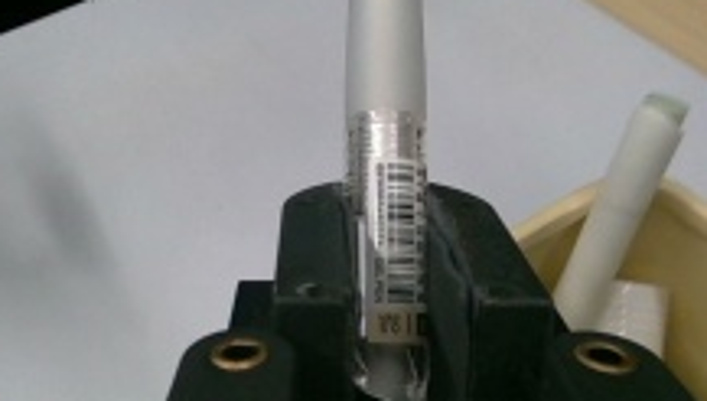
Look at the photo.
Prompt: Distance of point column 503, row 83 from camera < 9 inches? (Y/N)
Response: N

Prompt: Let me know whether point column 190, row 53 is farther from the camera than 8 inches. (Y/N)
Response: Y

Prompt: For this image, determine the depth of point column 148, row 164.
Response: 14.9 inches

Prompt: Roughly how far is point column 503, row 83 from point column 118, row 337 in the actual scene?
Response: 9.2 inches

